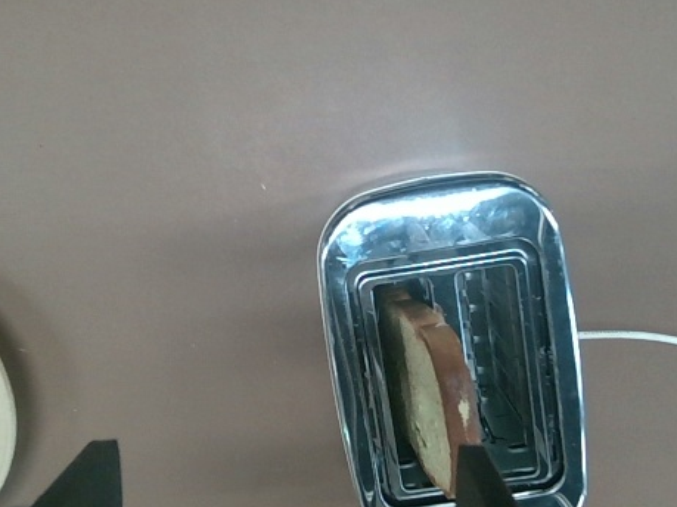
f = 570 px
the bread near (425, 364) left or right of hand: Right
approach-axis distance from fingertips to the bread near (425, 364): 15.4 cm
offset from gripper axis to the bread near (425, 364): 6.4 cm right, 2.3 cm down
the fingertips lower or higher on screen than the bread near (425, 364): Lower
